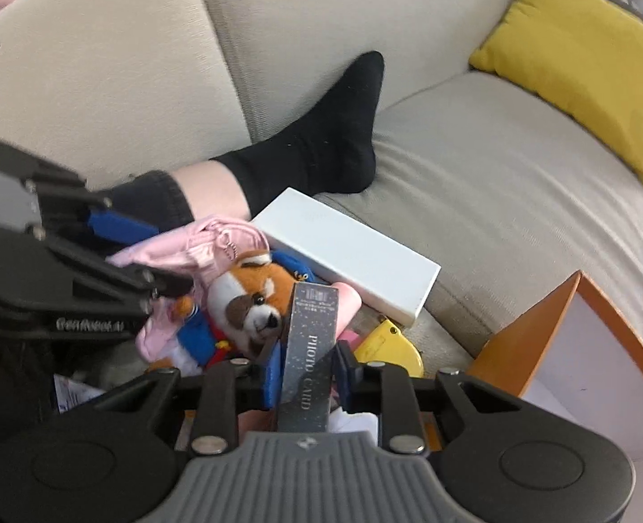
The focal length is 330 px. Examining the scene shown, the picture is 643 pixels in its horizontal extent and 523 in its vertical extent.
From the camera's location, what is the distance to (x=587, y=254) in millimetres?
291

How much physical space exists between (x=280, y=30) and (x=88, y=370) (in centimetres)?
38.3

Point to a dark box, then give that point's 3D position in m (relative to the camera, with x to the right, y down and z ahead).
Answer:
[310, 351], at (-0.004, 0.035, 0.129)

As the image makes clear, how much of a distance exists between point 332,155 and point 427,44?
0.314 meters

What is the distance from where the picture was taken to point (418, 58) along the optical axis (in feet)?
1.457

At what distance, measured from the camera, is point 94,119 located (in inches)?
8.96

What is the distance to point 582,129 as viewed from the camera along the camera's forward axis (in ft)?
1.396

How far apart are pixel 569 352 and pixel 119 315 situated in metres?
0.265

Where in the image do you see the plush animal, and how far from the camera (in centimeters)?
(248,302), 20.0 centimeters

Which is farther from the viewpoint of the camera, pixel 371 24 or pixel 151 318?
pixel 371 24

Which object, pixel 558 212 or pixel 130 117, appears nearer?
pixel 130 117

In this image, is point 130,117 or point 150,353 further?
point 130,117

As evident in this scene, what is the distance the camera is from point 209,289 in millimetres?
206

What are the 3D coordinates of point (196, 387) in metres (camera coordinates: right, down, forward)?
(-0.033, 0.034, 0.080)

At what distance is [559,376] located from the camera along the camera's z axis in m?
0.199

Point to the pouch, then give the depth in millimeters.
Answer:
(207, 239), 213 millimeters

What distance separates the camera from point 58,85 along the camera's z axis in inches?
7.51

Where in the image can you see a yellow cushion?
(592, 64)

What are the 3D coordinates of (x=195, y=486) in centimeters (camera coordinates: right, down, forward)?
(-2.1, 3.8, 4.4)

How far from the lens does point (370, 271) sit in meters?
0.257

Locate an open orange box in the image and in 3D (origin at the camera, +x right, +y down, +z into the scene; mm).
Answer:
(539,338), at (118, 41, 150)

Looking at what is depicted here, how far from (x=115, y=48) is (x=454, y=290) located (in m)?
0.374
